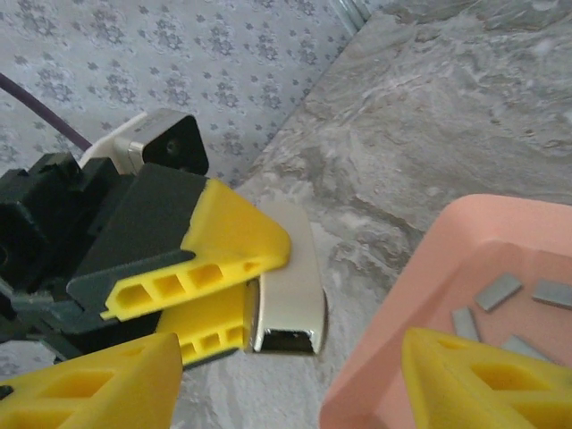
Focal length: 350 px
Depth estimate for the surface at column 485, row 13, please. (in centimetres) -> 40.9 centimetres.
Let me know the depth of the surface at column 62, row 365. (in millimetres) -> 73 millimetres.
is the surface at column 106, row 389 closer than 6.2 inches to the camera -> Yes.
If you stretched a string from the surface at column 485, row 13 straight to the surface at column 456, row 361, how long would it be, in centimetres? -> 47.6 centimetres.
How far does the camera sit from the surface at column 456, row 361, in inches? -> 2.8 inches.
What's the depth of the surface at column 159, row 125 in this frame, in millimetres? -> 187 millimetres.
